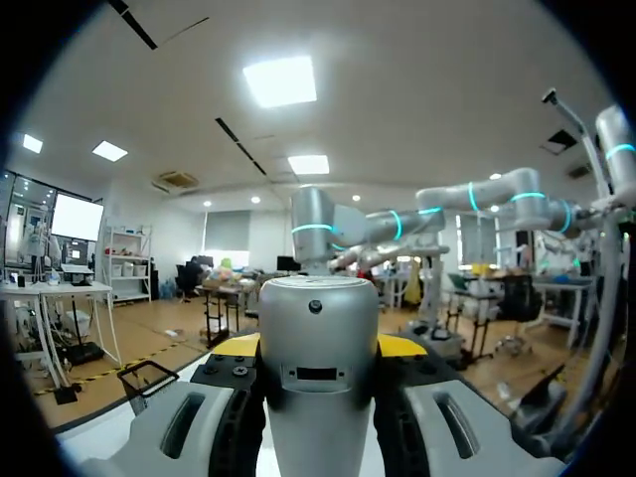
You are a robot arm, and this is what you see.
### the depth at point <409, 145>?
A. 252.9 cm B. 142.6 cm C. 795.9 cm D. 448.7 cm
A. 252.9 cm

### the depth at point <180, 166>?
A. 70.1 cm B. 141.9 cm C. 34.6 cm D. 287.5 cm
D. 287.5 cm

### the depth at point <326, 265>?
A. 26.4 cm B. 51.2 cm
B. 51.2 cm

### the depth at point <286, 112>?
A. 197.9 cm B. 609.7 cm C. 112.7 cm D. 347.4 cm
A. 197.9 cm

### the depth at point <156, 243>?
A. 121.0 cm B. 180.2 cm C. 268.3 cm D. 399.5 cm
D. 399.5 cm

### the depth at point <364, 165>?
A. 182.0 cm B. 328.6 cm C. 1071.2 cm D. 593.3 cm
B. 328.6 cm

